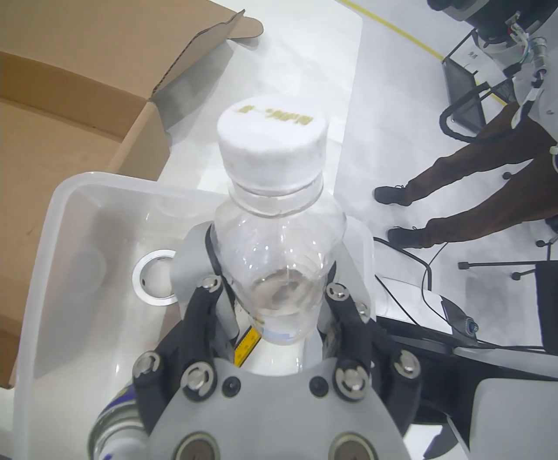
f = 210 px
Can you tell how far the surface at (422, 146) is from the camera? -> Depth: 1382 mm.
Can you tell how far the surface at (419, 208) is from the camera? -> Depth: 1238 mm.
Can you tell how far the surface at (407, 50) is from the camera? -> Depth: 1603 mm.
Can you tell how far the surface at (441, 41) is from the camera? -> Depth: 1813 mm.
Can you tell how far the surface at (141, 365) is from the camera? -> Depth: 70 mm.
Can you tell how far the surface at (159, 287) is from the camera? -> Depth: 192 mm.
